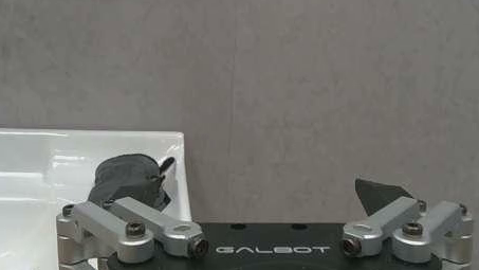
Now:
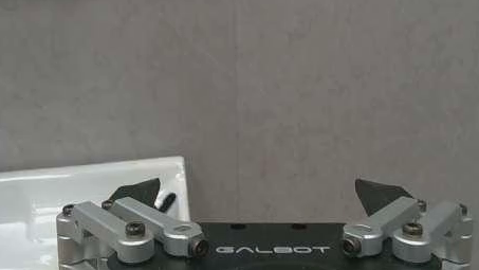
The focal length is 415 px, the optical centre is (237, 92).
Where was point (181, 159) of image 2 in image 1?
[181, 134]
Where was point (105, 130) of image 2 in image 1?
[120, 103]
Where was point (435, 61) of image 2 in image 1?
[403, 75]
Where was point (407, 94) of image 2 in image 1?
[380, 102]
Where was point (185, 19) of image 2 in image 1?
[196, 17]
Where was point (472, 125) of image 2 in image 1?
[438, 137]
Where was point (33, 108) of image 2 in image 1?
[64, 77]
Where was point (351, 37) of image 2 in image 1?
[332, 46]
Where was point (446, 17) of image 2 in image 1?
[413, 38]
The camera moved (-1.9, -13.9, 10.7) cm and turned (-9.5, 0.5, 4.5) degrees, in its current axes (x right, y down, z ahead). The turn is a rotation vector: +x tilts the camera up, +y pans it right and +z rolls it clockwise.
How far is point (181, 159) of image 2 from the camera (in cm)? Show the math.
Match in image 1: (181, 134)
Lens distortion: small
Corrected for the turn = (181, 134) rotated by (9.5, -0.5, -4.5) degrees = (178, 69)
Disparity in y = 69 - 159 = -90 px
Pixels from centre = 69 - 92 = -23 px
Depth = (focal length × move down - pixels from centre × move ahead) / disparity = (415 × (-13.9) - (-23) × 10.7) / (-90) = (-5768.5 - (-246.1)) / (-90) = -5522.4 / (-90) = 61.4 cm
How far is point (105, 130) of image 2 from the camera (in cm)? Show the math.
Match in image 1: (120, 103)
Lens distortion: small
Corrected for the turn = (120, 103) rotated by (9.5, -0.5, -4.5) degrees = (114, 43)
Disparity in y = 43 - 130 = -87 px
Pixels from centre = 43 - 92 = -49 px
Depth = (focal length × move down - pixels from centre × move ahead) / disparity = (415 × (-13.9) - (-49) × 10.7) / (-87) = (-5768.5 - (-524.3)) / (-87) = -5244.2 / (-87) = 60.3 cm
